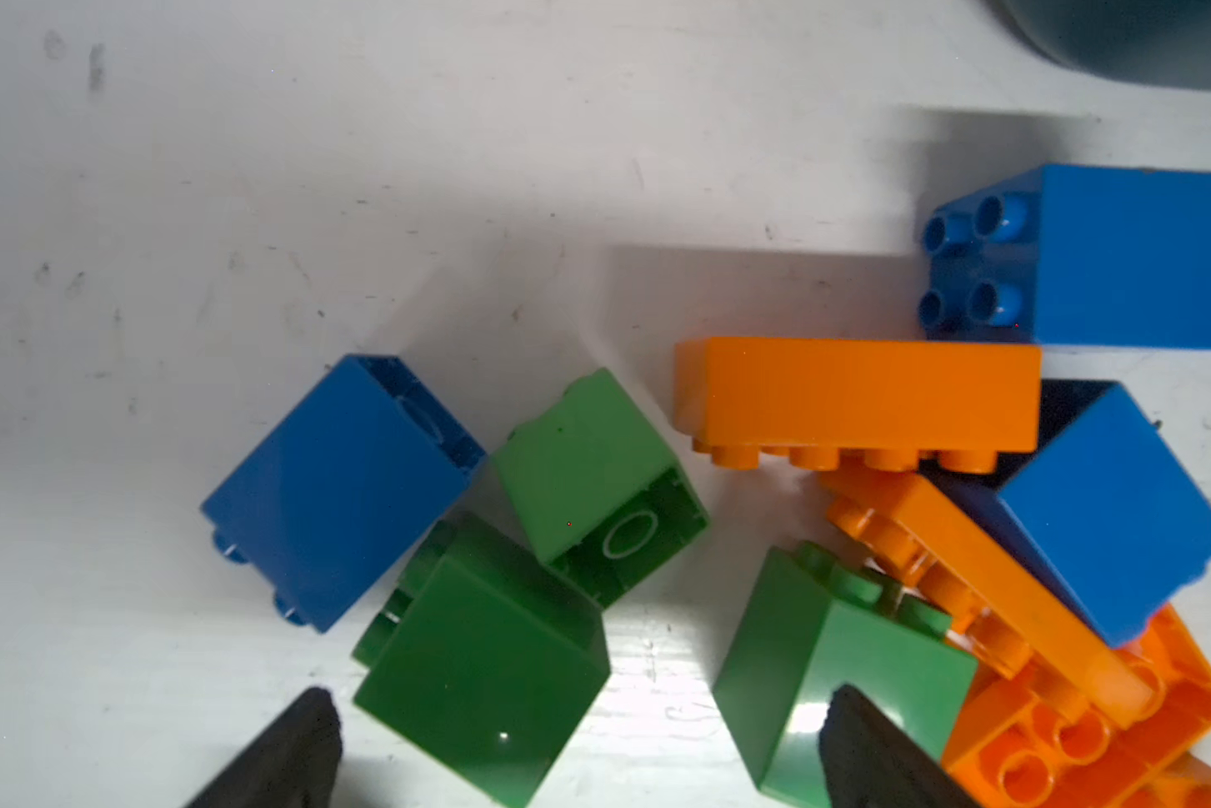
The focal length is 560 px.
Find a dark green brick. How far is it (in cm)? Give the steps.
Pixel: (483, 664)
Opposite edges: (407, 604), (579, 722)
Size in the image = √((579 - 407)² + (722 - 604)²) = 209 px
True size ≈ 3.8 cm
Distance = focal length × true size / size in the image = 560 × 3.8 / 209 = 10.2 cm
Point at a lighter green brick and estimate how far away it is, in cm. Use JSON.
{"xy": [817, 639], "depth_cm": 10.6}
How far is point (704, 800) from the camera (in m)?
0.139
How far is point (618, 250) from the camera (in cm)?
13.3
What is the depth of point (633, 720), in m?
0.138
